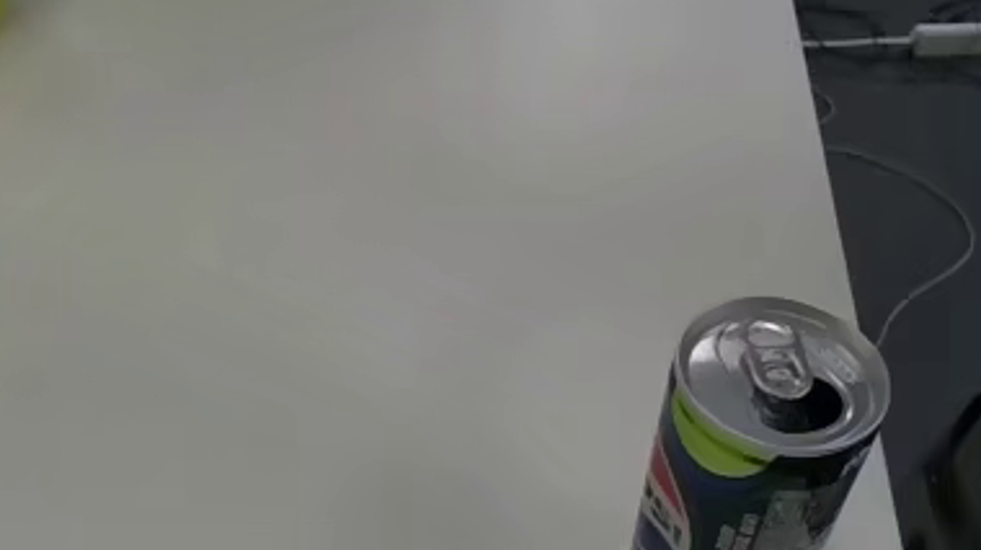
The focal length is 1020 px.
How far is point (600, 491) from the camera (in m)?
0.346
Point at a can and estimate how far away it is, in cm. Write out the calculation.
Location: (757, 432)
Edge pixels: (656, 437), (834, 519)
Span in pixels = sqrt((834 - 656)^2 + (519 - 437)^2) = 196 px
Actual span ≈ 4.9 cm
Depth = focal length * actual span / span in pixels = 1020 * 4.9 / 196 = 25.5 cm
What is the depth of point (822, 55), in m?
2.143
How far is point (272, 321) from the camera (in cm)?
39.1
